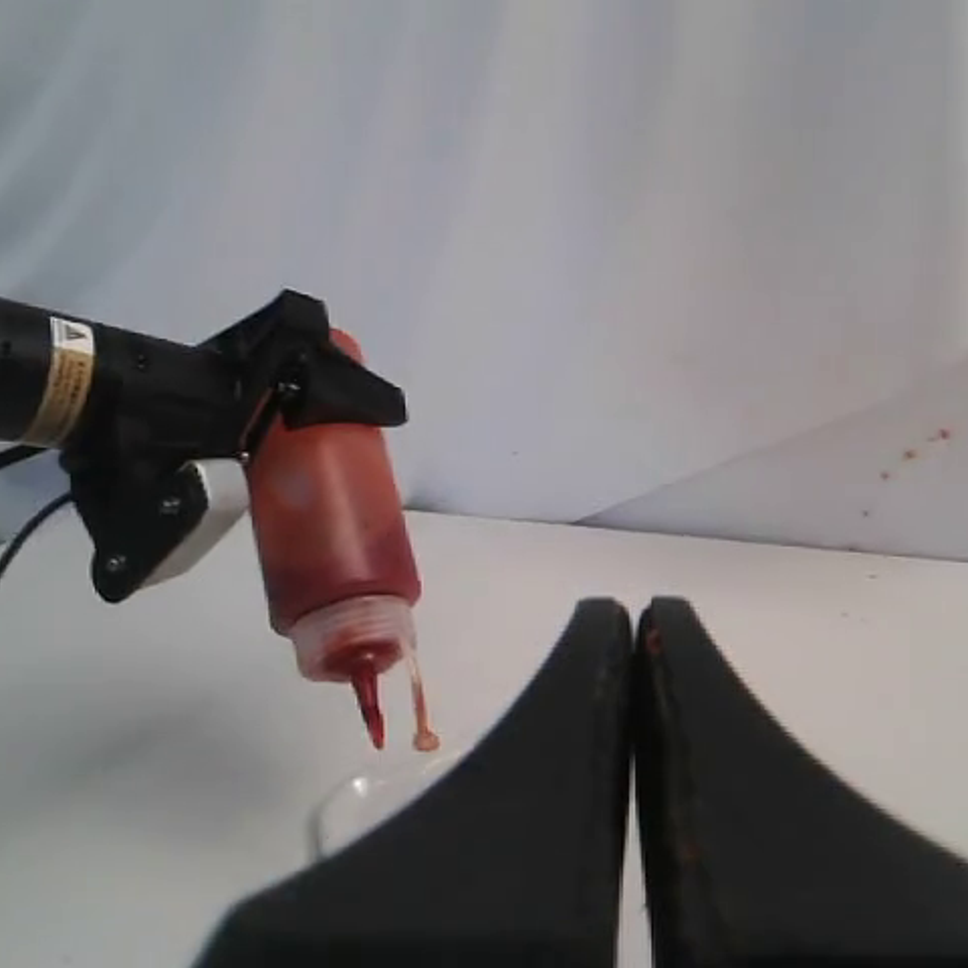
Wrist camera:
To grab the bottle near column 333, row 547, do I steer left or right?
Left.

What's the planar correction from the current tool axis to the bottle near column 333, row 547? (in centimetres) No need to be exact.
Left 13cm; down 13cm.

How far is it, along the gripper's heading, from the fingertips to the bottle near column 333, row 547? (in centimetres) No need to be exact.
31cm.

